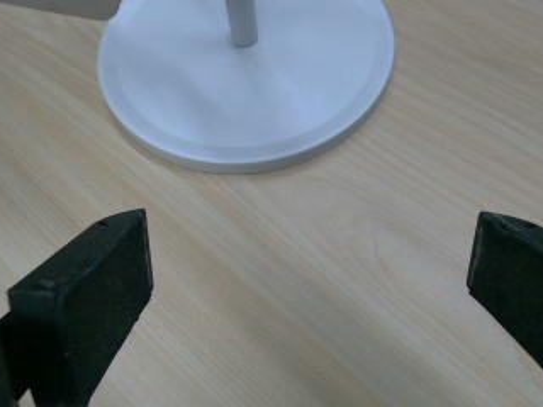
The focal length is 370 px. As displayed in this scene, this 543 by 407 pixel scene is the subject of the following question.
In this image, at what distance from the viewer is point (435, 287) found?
19.3cm

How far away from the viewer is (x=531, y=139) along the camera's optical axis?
0.227 m

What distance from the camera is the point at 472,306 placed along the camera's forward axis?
0.618 feet

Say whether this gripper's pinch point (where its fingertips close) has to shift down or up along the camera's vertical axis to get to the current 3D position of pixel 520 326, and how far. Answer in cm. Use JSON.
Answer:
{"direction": "down", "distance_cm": 2.0}

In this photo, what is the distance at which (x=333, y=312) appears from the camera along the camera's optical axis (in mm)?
190

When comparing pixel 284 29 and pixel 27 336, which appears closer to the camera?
pixel 27 336

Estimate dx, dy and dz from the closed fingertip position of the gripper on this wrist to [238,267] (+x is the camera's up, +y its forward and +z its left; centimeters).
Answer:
(-2.8, 9.1, 2.9)

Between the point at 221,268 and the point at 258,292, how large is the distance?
0.025 m

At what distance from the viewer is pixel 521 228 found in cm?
8.0

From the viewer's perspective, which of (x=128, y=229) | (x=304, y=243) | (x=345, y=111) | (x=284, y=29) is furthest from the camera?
(x=284, y=29)

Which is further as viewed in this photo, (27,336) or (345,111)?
(345,111)

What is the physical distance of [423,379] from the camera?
17.6cm

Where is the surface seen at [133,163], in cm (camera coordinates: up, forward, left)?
(2.5, 23.4, 8.7)

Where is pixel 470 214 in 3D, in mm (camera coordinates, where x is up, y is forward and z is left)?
(-6, 209, -114)

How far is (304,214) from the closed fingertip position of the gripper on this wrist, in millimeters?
102

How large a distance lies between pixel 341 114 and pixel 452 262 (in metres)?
0.107

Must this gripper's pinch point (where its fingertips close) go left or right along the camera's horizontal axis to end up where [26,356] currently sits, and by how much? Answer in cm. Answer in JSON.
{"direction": "left", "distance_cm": 5.3}

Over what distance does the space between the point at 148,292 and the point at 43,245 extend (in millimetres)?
153

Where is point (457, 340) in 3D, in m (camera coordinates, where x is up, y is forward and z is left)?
(-0.068, 0.182, -0.093)

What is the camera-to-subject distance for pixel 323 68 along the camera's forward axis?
9.64 inches

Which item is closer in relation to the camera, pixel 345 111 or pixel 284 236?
pixel 284 236

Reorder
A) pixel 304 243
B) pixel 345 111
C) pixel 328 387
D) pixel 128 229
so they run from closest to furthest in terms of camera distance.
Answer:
pixel 128 229 → pixel 328 387 → pixel 304 243 → pixel 345 111

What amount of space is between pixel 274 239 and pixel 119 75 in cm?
15.7

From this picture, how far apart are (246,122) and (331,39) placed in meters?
0.089

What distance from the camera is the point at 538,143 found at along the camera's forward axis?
0.225 m

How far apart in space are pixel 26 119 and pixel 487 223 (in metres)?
0.283

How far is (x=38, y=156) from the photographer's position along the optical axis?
24.0 cm
